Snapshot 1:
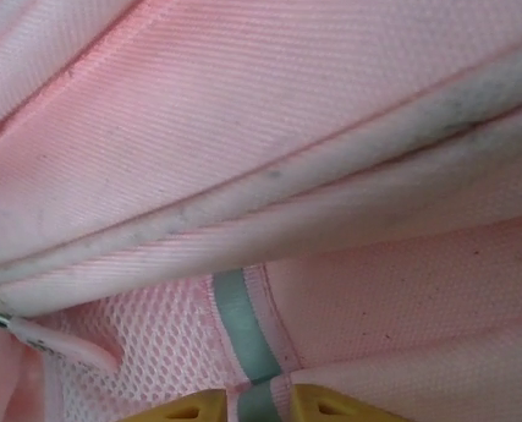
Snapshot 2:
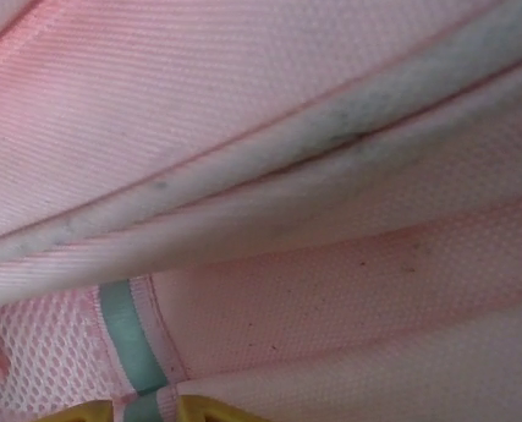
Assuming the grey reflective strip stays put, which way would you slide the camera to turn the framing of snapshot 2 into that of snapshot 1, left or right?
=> Left.
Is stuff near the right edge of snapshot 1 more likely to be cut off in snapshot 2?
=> No.
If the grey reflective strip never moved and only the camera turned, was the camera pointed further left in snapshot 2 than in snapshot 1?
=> No.
